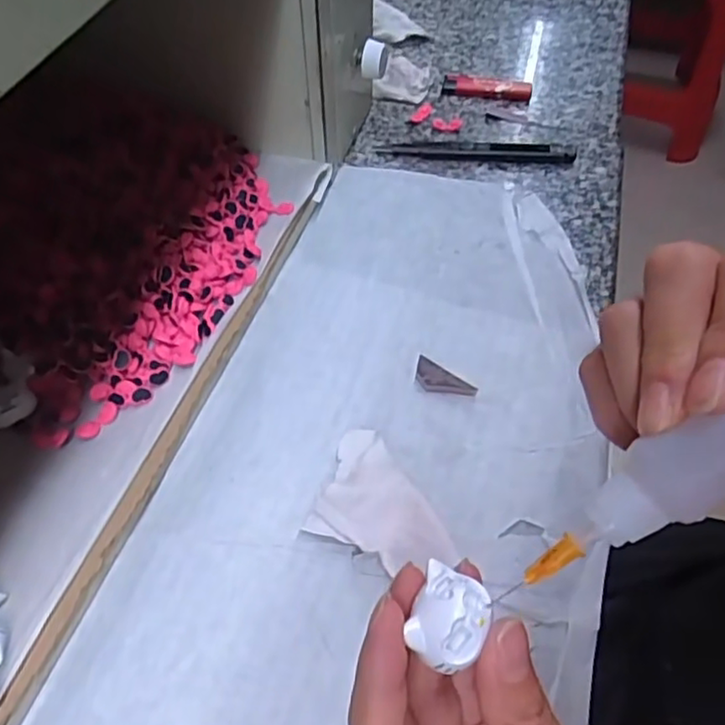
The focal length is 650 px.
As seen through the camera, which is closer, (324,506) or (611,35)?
(324,506)

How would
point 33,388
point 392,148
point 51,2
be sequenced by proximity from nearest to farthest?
point 51,2, point 33,388, point 392,148

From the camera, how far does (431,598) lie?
176 millimetres

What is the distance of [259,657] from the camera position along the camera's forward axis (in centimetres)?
29.5

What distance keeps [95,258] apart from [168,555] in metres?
0.181

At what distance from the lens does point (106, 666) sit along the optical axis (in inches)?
11.41

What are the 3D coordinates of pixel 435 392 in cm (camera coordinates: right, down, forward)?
(4.3, 1.7, 37.9)

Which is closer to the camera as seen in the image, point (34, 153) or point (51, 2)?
point (51, 2)

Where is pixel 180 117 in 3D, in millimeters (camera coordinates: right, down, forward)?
(-129, -175, 463)

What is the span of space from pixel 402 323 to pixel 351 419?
81 mm

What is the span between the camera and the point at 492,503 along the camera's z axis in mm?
341

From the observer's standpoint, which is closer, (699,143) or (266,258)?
(266,258)

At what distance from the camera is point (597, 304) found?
436 mm

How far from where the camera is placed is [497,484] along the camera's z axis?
0.347 metres

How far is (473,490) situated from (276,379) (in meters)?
0.129

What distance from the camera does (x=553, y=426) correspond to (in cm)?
37.1

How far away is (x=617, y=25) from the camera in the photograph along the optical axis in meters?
0.730

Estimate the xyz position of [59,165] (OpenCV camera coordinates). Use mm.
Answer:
(-195, -126, 418)

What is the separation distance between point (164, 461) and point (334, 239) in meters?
0.204

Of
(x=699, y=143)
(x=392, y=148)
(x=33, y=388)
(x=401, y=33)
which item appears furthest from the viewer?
(x=699, y=143)

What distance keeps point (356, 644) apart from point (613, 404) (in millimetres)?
178

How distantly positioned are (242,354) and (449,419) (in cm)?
12.9

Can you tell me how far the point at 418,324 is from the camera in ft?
1.363
